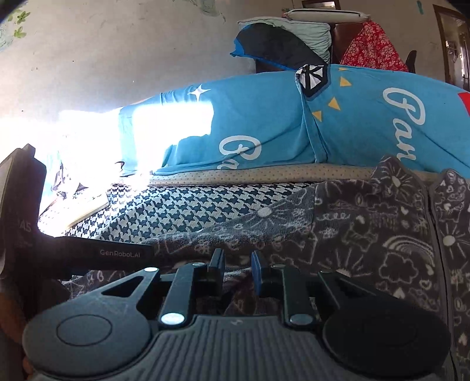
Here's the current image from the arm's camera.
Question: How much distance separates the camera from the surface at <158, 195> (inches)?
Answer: 14.4 inches

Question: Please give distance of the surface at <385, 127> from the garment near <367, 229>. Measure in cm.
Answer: 19.5 centimeters

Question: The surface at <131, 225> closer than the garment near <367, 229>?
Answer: no

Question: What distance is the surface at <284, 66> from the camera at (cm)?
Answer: 96.8 centimeters

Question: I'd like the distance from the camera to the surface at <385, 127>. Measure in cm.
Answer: 26.9 centimeters

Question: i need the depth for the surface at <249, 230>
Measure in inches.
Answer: 9.0 inches

